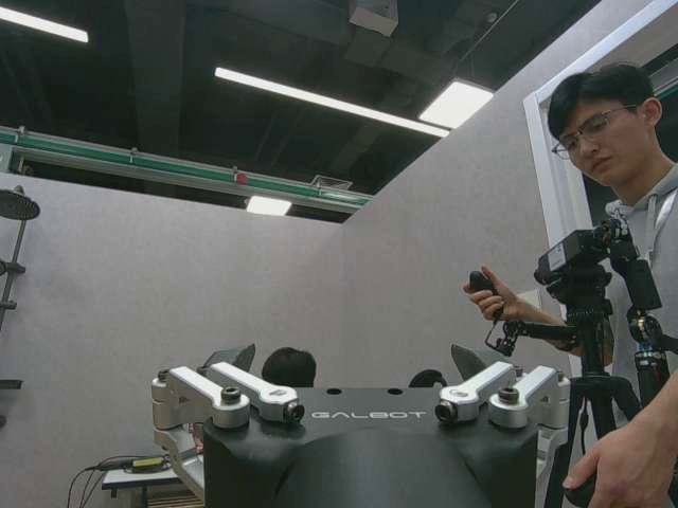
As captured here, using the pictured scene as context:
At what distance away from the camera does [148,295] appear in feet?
7.45

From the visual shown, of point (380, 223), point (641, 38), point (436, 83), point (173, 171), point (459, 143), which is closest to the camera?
point (641, 38)

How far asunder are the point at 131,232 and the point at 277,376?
133.5 cm

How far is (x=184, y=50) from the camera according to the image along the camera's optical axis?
3.94 metres

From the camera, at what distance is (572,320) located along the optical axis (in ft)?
2.72

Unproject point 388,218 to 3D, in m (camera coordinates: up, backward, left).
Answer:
(0.207, -2.292, -0.297)

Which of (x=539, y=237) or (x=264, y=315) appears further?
(x=264, y=315)

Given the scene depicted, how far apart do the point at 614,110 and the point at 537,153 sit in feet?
1.82

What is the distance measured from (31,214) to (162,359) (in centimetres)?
94.0

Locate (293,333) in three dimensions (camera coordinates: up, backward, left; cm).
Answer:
(-47.7, -253.3, 24.7)

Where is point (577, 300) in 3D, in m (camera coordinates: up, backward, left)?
(-0.089, -0.827, -0.489)

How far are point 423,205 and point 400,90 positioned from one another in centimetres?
230.4

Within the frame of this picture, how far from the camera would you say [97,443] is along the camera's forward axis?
198.7cm

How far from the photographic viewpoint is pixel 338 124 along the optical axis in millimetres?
4969

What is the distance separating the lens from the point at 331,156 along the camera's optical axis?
509.9cm

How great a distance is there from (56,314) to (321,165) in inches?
156.16

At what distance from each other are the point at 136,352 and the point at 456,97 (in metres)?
3.43

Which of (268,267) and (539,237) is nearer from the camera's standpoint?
(539,237)

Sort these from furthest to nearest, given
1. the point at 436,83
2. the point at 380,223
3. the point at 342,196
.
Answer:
the point at 342,196 → the point at 436,83 → the point at 380,223

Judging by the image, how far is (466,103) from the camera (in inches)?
155.88

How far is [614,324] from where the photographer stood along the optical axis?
35.47 inches

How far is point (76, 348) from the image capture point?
206.7cm

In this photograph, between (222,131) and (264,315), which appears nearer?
(264,315)
